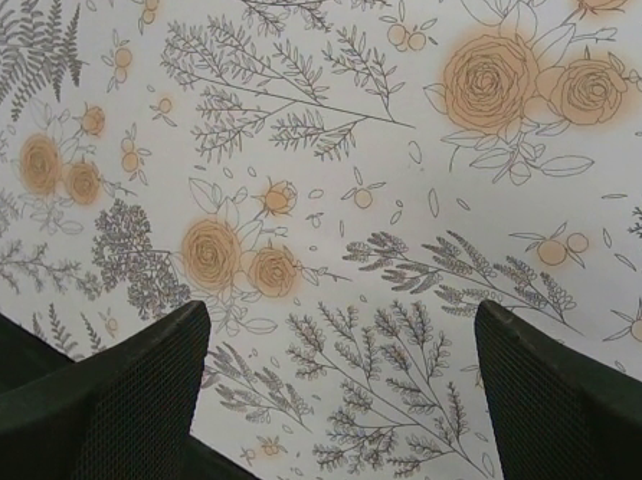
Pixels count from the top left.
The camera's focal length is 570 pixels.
Operator: Tell me the distance between the camera and the spot at pixel (32,89). Answer in a sentence.
Robot: The camera is separated from the spot at pixel (32,89) by 37.2 cm.
Operator: Camera-to-spot at pixel (107,321) range? Answer in a sentence.
Robot: From the look of it, the spot at pixel (107,321) is 35.9 cm from the camera.
Operator: Between the spot at pixel (222,266) and the spot at pixel (521,275), which is further from where the shot was taken? Answer in a sentence.
Robot: Checking the spot at pixel (521,275) against the spot at pixel (222,266), the farther from the camera turns out to be the spot at pixel (222,266).
Operator: Is the spot at pixel (331,370) at a shallower depth than the spot at pixel (484,338)?
Robot: nope
Operator: Estimate the distance between the camera and the spot at pixel (310,188). Answer in a sentence.
Robot: Looking through the camera, the spot at pixel (310,188) is about 28.4 cm away.
Operator: What distance is there between the spot at pixel (310,188) and the spot at pixel (107,321)? Answer in a sentence.
Robot: The direct distance between the spot at pixel (310,188) and the spot at pixel (107,321) works out to 16.7 cm.
